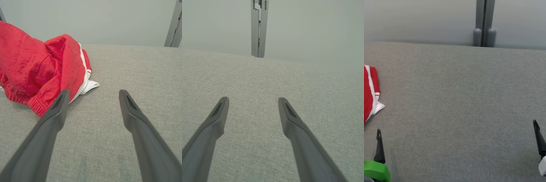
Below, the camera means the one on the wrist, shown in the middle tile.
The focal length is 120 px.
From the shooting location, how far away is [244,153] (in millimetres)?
154

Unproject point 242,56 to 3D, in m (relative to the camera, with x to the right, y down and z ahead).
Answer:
(-0.096, -0.110, 0.387)

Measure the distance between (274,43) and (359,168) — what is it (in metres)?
0.588

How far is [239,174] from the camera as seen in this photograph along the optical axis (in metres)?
0.137

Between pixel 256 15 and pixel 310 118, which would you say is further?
pixel 256 15

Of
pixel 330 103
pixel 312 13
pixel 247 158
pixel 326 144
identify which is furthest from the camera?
pixel 312 13

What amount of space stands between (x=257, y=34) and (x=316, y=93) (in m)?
0.487

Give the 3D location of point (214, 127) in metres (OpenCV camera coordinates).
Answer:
(-0.036, 0.023, 0.072)

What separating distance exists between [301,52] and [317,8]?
0.190 metres

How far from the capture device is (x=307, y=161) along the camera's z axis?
6.5 cm

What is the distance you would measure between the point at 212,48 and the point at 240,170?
0.717 metres

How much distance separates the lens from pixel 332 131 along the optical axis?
201 mm

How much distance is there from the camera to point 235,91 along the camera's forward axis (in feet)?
0.778

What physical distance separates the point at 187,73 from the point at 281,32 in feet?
1.576

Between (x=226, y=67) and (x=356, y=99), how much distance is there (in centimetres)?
28.9

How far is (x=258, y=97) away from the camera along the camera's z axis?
9.14 inches

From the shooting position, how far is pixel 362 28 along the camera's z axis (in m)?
0.566

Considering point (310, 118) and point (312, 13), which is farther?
point (312, 13)

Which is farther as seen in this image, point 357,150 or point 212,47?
point 212,47

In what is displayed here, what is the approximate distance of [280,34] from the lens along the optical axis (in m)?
0.612

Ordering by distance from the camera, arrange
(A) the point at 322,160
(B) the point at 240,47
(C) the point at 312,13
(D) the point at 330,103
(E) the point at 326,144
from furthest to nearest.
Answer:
(B) the point at 240,47
(C) the point at 312,13
(D) the point at 330,103
(E) the point at 326,144
(A) the point at 322,160

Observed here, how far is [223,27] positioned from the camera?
611 mm

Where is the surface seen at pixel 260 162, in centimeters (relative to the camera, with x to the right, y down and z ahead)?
(-1.4, 8.6, 15.1)
